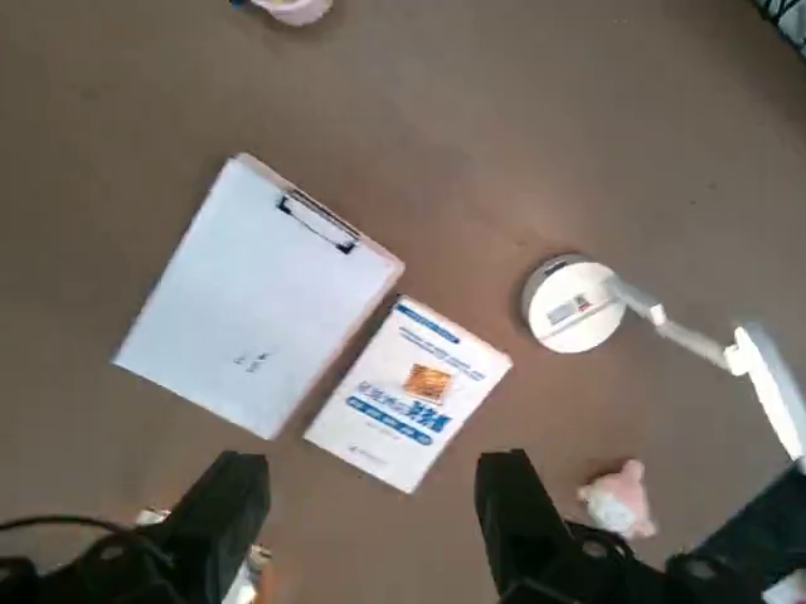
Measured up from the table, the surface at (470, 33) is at 0 millimetres.
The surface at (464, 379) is 16 millimetres above the table.
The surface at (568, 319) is 35 millimetres above the table.
